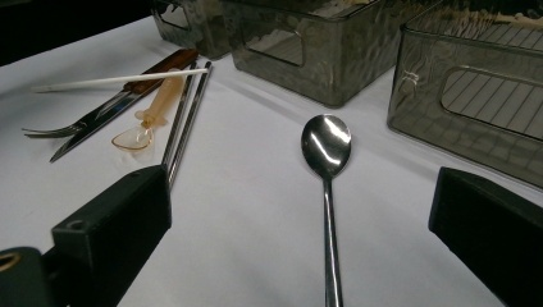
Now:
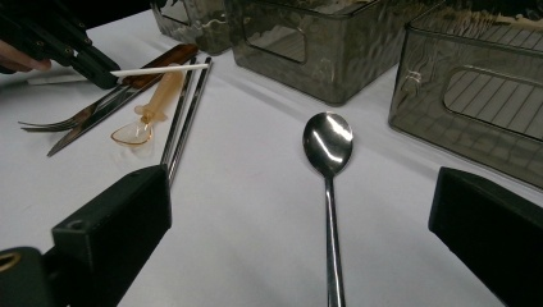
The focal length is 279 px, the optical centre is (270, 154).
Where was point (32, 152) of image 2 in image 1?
[35, 158]
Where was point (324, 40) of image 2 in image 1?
[321, 43]
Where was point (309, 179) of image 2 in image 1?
[307, 181]
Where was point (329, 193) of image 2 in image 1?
[328, 195]
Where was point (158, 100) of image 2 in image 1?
[158, 105]
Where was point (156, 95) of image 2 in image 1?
[157, 100]
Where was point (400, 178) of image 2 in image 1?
[398, 179]
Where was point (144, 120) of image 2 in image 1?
[144, 125]
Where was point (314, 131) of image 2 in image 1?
[312, 133]
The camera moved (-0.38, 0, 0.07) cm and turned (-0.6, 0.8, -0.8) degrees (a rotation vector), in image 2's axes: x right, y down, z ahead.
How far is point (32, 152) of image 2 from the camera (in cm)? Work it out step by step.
Match in image 1: (35, 158)
Lens distortion: small
With the camera's turn undone = (35, 158) rotated by (0.6, -0.8, 0.8) degrees = (28, 152)
Disparity in x = 28 - 32 = -4 px, too small to triangulate
Depth ≈ 24.8 cm
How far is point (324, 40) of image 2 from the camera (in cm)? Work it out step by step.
Match in image 1: (321, 43)
Lens distortion: small
With the camera's turn undone = (321, 43) rotated by (0.6, -0.8, 0.8) degrees = (319, 41)
Disparity in x = 319 - 324 = -5 px, too small to triangulate
Depth ≈ 21.0 cm
